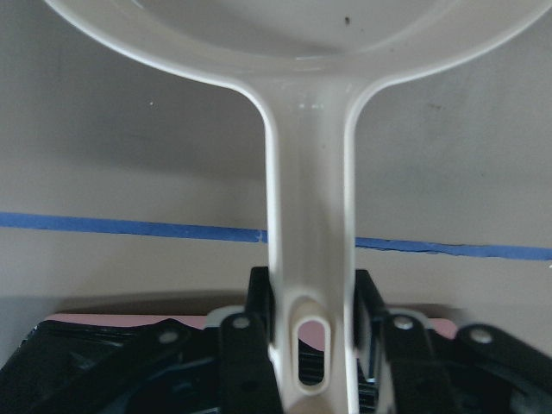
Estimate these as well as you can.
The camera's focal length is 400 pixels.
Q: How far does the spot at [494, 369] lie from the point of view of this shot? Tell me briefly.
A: Close to 9.5 cm.
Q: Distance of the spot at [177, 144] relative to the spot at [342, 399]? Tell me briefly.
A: About 15.5 cm, straight-line.
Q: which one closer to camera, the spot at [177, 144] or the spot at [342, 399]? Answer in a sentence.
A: The spot at [342, 399] is in front.
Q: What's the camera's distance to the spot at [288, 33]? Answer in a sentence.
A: It's about 17.7 cm away.
